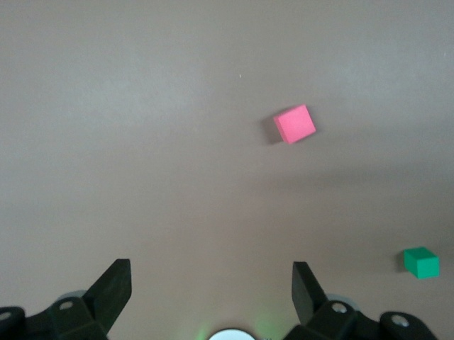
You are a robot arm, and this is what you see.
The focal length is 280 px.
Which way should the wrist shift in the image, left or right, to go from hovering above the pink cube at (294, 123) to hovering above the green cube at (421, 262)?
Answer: right
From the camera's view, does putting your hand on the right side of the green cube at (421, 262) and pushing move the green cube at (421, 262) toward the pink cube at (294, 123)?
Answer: yes
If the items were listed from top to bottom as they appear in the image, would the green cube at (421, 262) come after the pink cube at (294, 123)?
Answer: yes
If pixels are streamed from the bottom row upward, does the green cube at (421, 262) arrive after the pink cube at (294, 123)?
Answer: no
